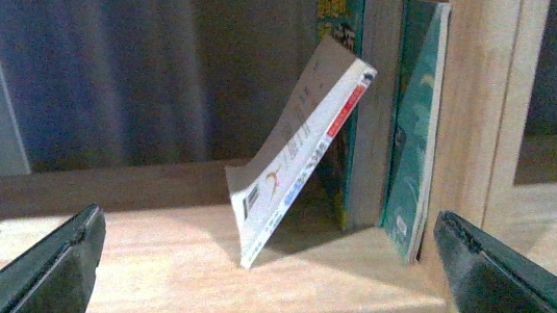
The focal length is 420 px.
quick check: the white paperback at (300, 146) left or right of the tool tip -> right
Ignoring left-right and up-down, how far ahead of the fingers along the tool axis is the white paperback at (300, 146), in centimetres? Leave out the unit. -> 24
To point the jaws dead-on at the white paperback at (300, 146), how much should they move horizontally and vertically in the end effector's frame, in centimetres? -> 5 to the right; 12 down
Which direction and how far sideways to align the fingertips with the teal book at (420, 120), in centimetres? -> 14 to the right
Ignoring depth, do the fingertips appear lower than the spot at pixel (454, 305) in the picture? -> no
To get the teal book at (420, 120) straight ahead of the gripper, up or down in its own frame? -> down
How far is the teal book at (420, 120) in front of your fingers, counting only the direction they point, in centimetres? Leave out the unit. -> 22
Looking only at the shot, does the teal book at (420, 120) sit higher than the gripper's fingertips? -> yes
